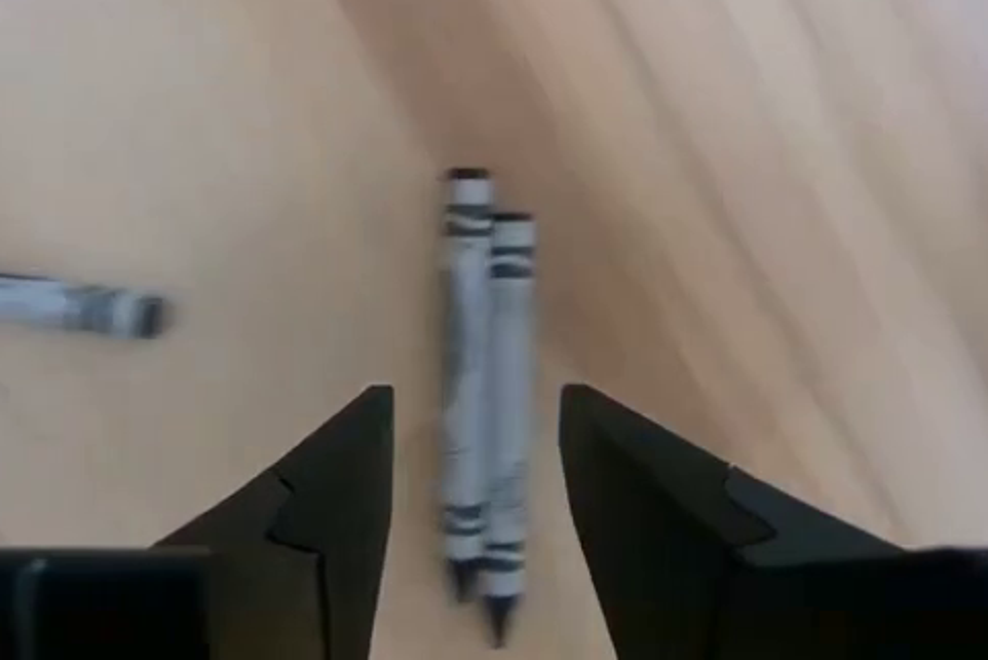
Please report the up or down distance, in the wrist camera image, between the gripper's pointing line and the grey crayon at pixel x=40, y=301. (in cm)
up by 1.0
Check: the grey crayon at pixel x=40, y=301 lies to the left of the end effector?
Yes
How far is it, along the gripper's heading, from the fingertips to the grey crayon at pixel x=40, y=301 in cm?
2.3
